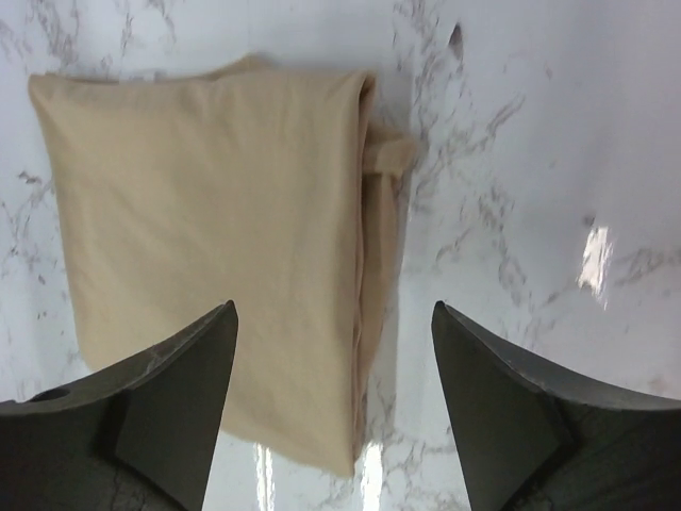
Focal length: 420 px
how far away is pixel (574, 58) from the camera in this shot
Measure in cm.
16.4 centimetres
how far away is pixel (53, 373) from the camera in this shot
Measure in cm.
39.4 centimetres
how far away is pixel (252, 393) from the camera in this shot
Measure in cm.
23.5 centimetres
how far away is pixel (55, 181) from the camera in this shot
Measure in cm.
29.0 centimetres
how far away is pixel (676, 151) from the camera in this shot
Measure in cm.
15.6 centimetres
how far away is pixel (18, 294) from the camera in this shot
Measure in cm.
39.2 centimetres
